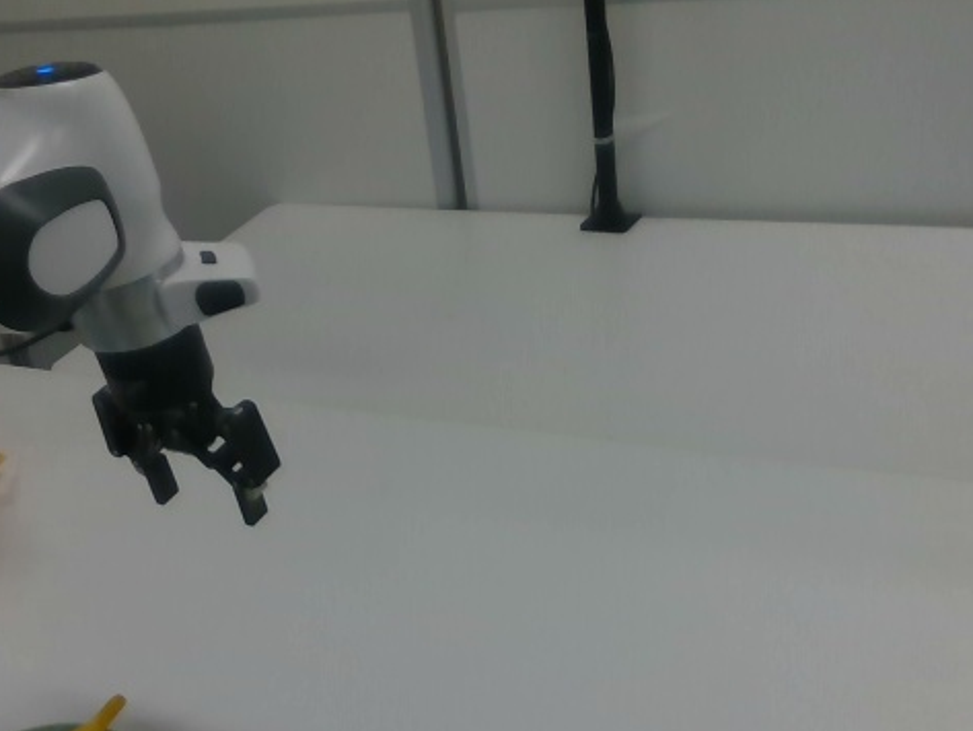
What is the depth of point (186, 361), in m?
0.871
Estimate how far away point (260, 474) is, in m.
0.902
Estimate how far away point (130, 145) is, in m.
0.787
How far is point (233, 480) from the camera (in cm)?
91.7
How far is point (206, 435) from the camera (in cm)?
90.5
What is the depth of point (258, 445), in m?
0.899
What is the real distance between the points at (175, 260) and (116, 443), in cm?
18.9
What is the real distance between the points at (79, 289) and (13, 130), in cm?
10.0
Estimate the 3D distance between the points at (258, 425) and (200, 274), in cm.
11.9
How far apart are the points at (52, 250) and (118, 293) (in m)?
0.091
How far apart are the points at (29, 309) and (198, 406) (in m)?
0.179
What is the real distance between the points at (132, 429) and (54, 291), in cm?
25.5
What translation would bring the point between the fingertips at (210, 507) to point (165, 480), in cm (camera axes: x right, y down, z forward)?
-3.8, -2.1, 1.4
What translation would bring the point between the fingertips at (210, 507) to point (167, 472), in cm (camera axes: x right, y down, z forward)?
-3.7, -2.7, 1.5
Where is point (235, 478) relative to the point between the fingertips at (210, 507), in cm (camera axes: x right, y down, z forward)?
2.9, -2.2, -6.1
